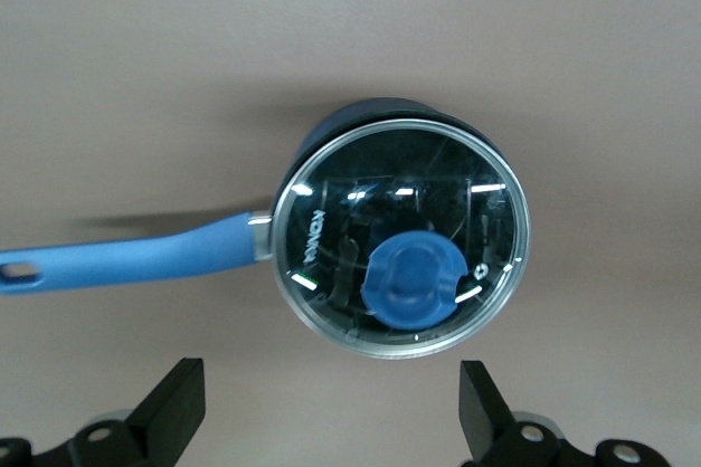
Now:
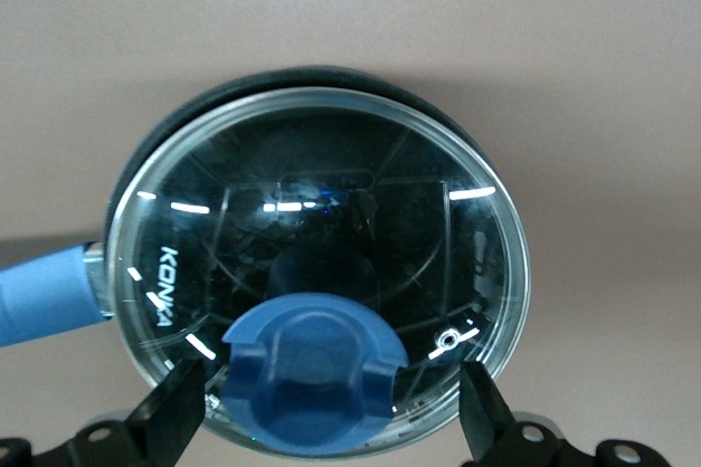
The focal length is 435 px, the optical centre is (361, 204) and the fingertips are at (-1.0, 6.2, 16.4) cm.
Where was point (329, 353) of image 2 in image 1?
[420, 270]
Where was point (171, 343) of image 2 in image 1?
[310, 272]
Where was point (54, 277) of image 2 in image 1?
[232, 232]
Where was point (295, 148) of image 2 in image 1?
[382, 154]
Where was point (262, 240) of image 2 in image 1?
[362, 213]
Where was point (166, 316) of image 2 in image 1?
[310, 255]
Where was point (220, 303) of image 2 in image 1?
[345, 247]
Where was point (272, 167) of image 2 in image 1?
[366, 166]
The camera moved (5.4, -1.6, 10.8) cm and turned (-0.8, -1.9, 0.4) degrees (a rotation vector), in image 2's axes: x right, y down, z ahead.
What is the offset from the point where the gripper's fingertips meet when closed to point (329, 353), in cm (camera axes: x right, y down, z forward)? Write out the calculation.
Match in image 1: (420, 270)
Lens distortion: small
With the camera's turn undone = (420, 270) rotated by (0.8, 1.9, -0.4) degrees = (435, 264)
Disparity in x = 435 - 329 = 106 px
Pixels from centre = 435 - 361 = 74 px
Depth = (focal length * move right - pixels from centre * move ahead) / disparity = (435 * 5.4 - 74 * 10.8) / 106 = (2349 - 799.2) / 106 = 1549.8 / 106 = 14.6 cm
Right of the camera = (x - centre x) * depth / focal length = (329 - 361) * 14.6 / 435 = -1.1 cm
Down from the camera = (y - centre y) * depth / focal length = (353 - 204) * 14.6 / 435 = 5.0 cm
Offset = (right, down, depth) - fingertips = (-1.1, 5.0, 14.6) - (-1.0, 6.2, 16.4) = (-0.1, -1.2, -1.8) cm
Would the fingertips close on that exact spot? maybe
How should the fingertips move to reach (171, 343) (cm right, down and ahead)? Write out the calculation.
Match in image 1: (310, 272)
Lens distortion: small
With the camera's turn undone = (310, 272) rotated by (0.8, 1.9, -0.4) degrees = (325, 266)
Disparity in x = 325 - 171 = 154 px
Pixels from centre = 325 - 361 = -36 px
Depth = (focal length * move right - pixels from centre * move ahead) / disparity = (435 * 5.4 - (-36) * 10.8) / 154 = (2349 - (-388.8)) / 154 = 2737.8 / 154 = 17.8 cm
Right of the camera = (x - centre x) * depth / focal length = (171 - 361) * 17.8 / 435 = -7.8 cm
Down from the camera = (y - centre y) * depth / focal length = (343 - 204) * 17.8 / 435 = 5.7 cm
Offset = (right, down, depth) - fingertips = (-7.8, 5.7, 17.8) - (-1.0, 6.2, 16.4) = (-6.8, -0.5, 1.4) cm
Would the fingertips close on that exact spot? no
